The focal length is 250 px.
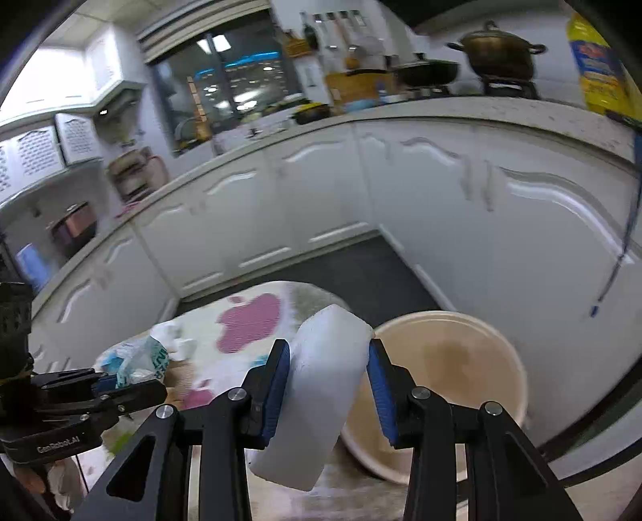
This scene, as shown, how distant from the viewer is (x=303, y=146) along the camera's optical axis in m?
1.096

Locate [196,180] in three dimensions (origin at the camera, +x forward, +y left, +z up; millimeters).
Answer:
(1096, 667, 548)

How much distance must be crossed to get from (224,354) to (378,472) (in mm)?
266

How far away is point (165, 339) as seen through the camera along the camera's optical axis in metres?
0.361

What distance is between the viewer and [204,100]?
1322 mm

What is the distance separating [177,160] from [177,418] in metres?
1.965

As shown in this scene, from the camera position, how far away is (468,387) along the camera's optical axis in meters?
0.385

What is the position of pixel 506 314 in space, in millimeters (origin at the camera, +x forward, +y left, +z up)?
(445, -411, -66)

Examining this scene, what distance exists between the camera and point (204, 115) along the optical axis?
1.390 m

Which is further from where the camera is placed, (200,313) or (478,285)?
(478,285)

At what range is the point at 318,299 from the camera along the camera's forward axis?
0.507m

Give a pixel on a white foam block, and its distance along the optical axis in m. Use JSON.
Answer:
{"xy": [321, 393], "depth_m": 0.100}

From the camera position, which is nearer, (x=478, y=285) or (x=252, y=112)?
(x=478, y=285)

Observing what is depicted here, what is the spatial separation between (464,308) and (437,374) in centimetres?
32.0

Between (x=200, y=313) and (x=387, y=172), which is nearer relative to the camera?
(x=200, y=313)

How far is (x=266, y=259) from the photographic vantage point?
144.1 centimetres

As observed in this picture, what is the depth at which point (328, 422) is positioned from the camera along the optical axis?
9.6cm

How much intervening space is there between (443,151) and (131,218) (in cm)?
155.9
